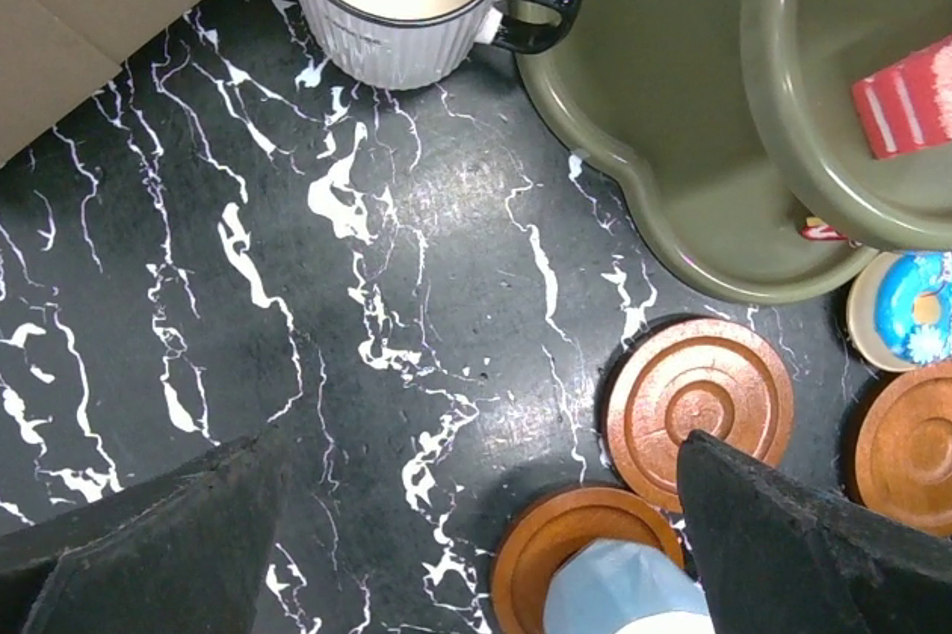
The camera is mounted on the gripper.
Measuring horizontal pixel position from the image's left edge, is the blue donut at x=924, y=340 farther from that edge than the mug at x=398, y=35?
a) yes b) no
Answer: a)
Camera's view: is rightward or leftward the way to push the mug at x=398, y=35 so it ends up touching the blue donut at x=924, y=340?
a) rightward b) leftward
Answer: a)
